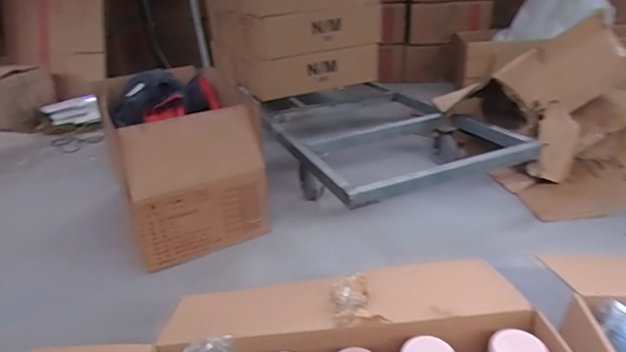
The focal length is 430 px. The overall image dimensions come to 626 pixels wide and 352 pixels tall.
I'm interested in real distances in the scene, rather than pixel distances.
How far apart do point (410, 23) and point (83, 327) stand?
2309 mm

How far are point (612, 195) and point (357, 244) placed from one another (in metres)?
0.890

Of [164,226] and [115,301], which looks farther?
[115,301]

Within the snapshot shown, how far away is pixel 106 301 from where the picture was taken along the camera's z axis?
1484 millimetres

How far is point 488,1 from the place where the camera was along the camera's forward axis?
2.556 m

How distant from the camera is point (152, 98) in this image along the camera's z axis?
5.156 feet

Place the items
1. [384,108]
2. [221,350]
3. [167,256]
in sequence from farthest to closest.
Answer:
[384,108], [167,256], [221,350]

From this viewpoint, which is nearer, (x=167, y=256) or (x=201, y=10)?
(x=167, y=256)

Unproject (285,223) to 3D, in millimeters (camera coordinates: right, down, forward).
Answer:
(-102, 175, 1604)

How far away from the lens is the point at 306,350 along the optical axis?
803 millimetres

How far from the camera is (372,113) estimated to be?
6.810ft

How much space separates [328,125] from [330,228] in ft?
2.118

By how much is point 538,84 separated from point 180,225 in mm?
1321

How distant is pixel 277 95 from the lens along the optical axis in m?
2.111

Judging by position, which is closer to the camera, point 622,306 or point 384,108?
point 622,306

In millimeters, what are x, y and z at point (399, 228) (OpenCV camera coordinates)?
(308, 188, 1544)

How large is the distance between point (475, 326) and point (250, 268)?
89.2 centimetres

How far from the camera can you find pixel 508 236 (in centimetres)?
144.4

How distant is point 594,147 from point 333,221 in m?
0.996

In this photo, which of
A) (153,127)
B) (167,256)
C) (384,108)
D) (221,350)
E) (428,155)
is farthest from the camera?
(384,108)

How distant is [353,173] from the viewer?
1.889 meters

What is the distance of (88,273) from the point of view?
1523 millimetres

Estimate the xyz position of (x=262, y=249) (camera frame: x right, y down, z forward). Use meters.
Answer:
(-0.178, 0.261, 1.525)
